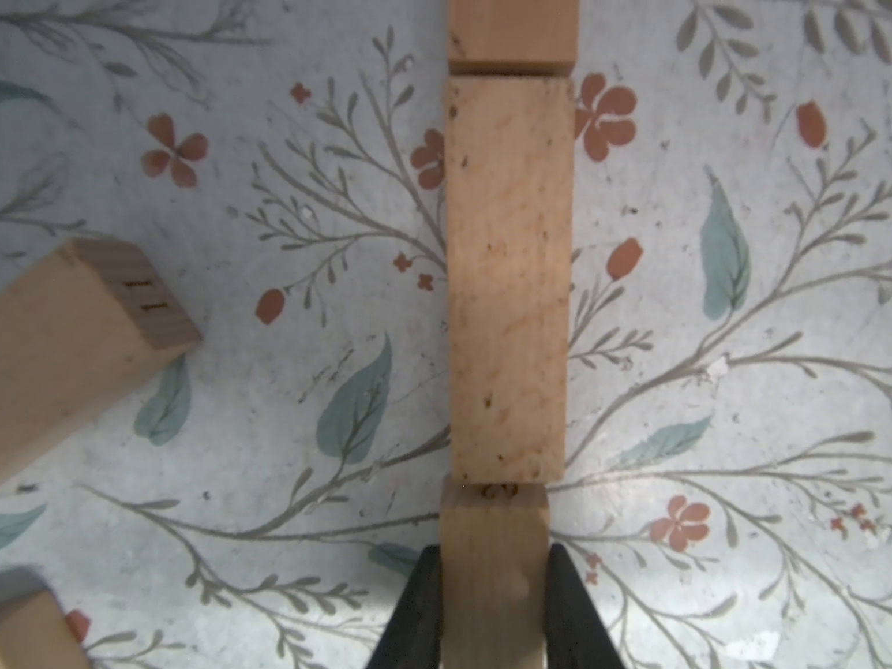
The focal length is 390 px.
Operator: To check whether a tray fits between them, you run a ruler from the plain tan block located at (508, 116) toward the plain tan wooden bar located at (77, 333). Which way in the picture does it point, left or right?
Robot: left
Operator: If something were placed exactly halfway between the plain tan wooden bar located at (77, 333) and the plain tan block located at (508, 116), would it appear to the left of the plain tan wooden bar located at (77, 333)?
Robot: no
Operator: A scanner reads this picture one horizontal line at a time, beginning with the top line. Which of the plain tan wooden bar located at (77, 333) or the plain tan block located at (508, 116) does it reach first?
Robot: the plain tan block
